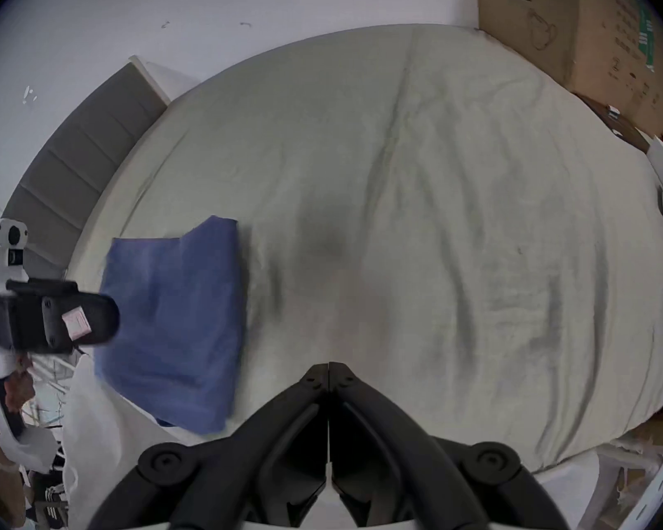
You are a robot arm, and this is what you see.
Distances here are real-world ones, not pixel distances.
the point at x=453, y=120 / the point at x=468, y=104 distance ... 5.8 cm.
the point at x=265, y=424 vs the point at x=353, y=129 nearer ... The point at x=265, y=424.
the point at x=292, y=377 depth ... 16.0 cm.
